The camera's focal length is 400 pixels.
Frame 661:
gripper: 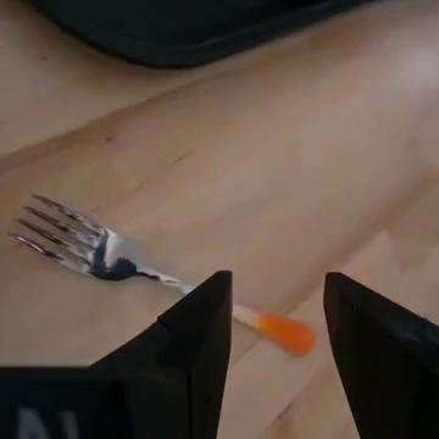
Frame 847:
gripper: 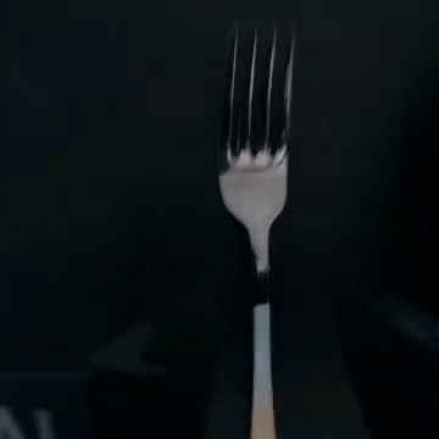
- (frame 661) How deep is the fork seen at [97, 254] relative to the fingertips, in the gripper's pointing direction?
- 61 mm
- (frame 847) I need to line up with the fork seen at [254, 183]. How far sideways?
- 8 mm to the left
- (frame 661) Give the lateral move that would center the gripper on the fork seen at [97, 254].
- 75 mm to the left
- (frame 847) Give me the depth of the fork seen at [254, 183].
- 120 mm
